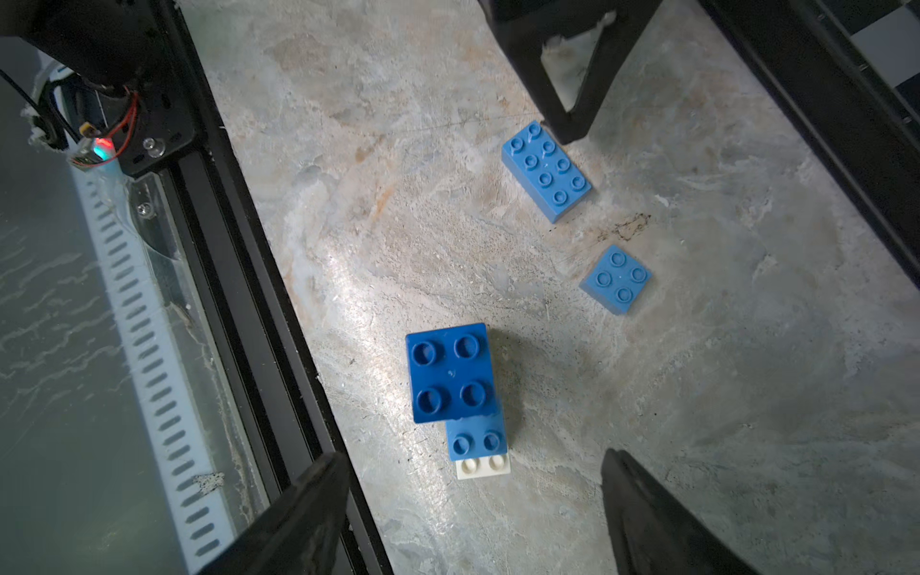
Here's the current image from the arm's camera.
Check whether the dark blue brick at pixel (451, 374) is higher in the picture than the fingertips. Yes.
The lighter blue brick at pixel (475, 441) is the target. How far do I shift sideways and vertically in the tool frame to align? 0.3 centimetres right, 6.1 centimetres down.
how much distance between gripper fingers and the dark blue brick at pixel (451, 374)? About 3.6 centimetres.
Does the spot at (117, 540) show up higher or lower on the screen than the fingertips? Lower.
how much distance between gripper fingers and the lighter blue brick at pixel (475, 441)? About 8.5 centimetres.
